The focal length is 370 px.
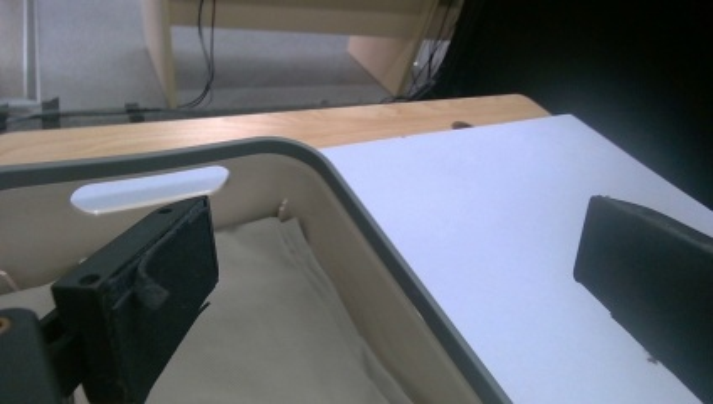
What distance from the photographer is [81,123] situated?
131.2cm

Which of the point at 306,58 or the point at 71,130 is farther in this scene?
the point at 306,58

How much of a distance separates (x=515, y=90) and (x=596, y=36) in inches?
12.56

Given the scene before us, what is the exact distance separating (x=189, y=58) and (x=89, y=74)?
46.5cm

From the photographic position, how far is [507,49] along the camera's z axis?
133.9 cm

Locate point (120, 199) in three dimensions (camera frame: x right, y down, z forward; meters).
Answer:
(-0.185, -0.002, 0.284)

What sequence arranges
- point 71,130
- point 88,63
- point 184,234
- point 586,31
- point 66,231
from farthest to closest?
1. point 88,63
2. point 586,31
3. point 71,130
4. point 66,231
5. point 184,234

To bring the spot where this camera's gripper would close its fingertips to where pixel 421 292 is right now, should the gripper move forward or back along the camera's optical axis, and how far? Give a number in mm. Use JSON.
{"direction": "forward", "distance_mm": 70}

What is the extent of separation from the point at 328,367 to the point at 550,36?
1304 millimetres

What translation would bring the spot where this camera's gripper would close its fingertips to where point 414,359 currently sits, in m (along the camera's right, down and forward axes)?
(0.020, 0.080, 0.079)

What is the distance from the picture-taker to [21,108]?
1285 millimetres

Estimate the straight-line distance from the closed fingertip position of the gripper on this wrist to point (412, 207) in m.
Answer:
0.260

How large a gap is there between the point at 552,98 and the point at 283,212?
119.8 centimetres

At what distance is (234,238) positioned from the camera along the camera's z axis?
0.253 m

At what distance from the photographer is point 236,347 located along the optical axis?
0.221 m

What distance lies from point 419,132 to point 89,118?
1.369 meters

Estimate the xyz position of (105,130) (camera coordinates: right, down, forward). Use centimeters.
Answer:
(-25.0, -7.1, 36.0)

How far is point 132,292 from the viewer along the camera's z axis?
60 mm

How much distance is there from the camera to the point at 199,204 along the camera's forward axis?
8.3 centimetres

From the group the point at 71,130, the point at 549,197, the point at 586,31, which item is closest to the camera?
the point at 71,130

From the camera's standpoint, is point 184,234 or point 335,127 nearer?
point 184,234

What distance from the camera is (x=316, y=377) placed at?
0.738ft

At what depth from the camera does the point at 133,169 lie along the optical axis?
0.650 feet

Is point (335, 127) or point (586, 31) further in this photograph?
point (586, 31)

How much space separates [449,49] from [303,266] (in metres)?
1.515

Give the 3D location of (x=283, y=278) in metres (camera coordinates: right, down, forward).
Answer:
(-0.053, 0.055, 0.263)

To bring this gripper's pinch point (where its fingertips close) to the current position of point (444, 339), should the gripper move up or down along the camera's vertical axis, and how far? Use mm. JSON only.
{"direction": "down", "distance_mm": 63}
